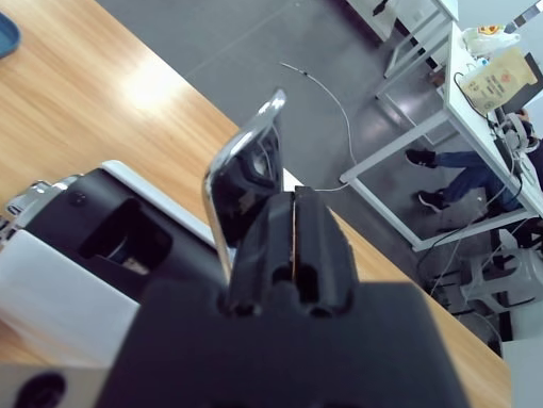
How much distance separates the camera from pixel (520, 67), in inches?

Maybe 56.7 inches.

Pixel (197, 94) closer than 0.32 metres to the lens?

No

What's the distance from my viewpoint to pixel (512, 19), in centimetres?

338.5 centimetres or so.

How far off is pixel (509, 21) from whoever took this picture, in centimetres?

It's roughly 341.0 centimetres from the lens.

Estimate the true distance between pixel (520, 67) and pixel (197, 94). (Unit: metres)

Estimated: 1.641 metres.

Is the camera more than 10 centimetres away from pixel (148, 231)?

Yes

